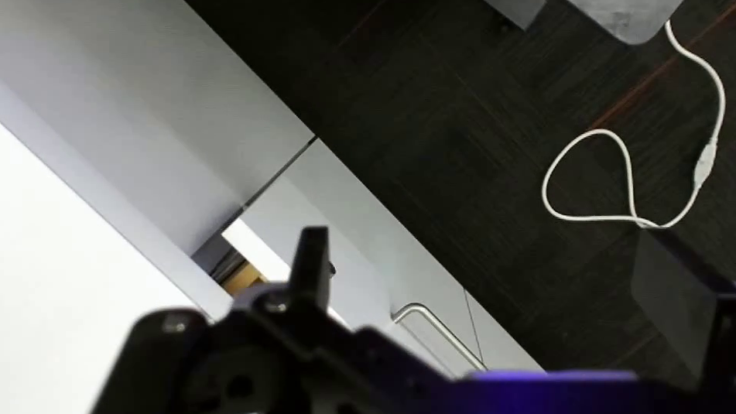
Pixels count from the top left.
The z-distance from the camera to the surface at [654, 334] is 123 centimetres.
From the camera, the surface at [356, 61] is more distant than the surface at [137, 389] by 102 centimetres.
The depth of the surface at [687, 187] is 114 centimetres.
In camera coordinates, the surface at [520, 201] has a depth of 116 centimetres.
